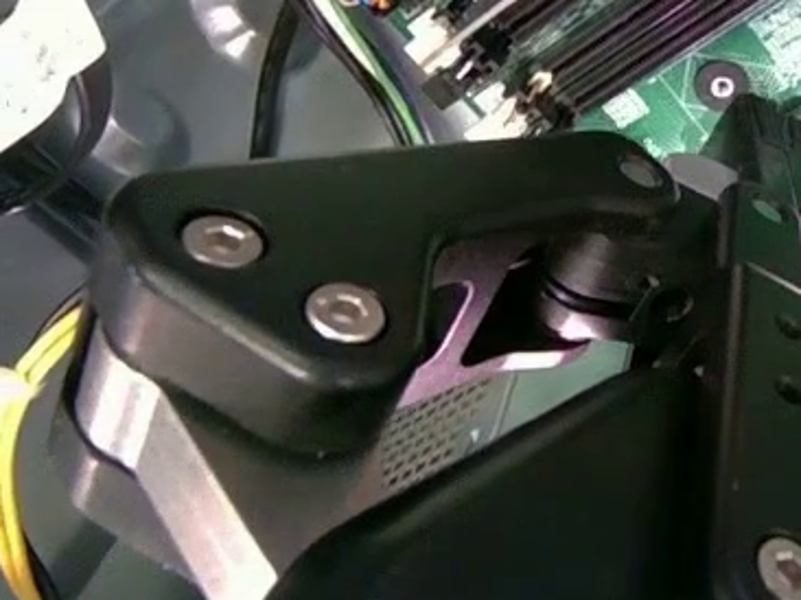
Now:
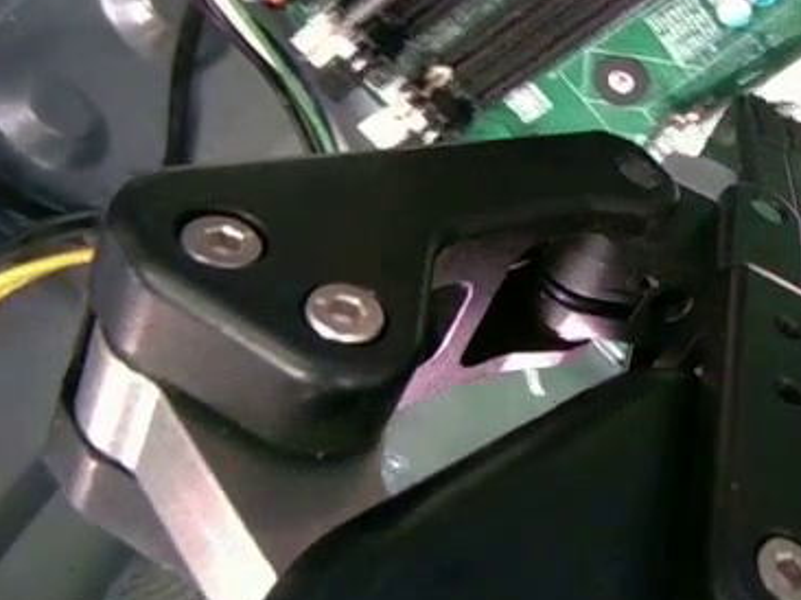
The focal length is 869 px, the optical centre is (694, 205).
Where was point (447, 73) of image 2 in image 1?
[548, 78]
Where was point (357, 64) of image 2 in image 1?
[463, 70]
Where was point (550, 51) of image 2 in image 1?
[653, 56]
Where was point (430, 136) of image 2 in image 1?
hidden
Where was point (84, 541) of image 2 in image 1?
hidden
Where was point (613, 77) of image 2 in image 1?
[715, 83]
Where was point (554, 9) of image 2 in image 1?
[661, 14]
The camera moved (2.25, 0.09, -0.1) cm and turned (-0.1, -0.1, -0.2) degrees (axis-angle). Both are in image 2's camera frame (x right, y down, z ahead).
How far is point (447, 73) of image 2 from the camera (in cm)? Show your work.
In image 1: (548, 78)
Lens distortion: small
With the camera's turn undone = (548, 78) rotated by (0.1, 0.1, 0.2) degrees = (550, 76)
Disparity in x = 550 - 447 = 103 px
Pixels from centre = 550 - 694 = -144 px
Depth = (focal length * move right - pixels from centre * move ahead) / disparity = (869 * 2.25 - (-144) * (-0.1)) / 103 = (1955.25 - 14.4) / 103 = 1940.85 / 103 = 18.8 cm
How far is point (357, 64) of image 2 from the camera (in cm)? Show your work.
In image 1: (463, 70)
Lens distortion: small
With the camera's turn undone = (463, 70) rotated by (0.1, 0.1, 0.2) degrees = (465, 68)
Disparity in x = 465 - 357 = 108 px
Pixels from centre = 465 - 694 = -229 px
Depth = (focal length * move right - pixels from centre * move ahead) / disparity = (869 * 2.25 - (-229) * (-0.1)) / 108 = (1955.25 - 22.9) / 108 = 1932.35 / 108 = 17.9 cm
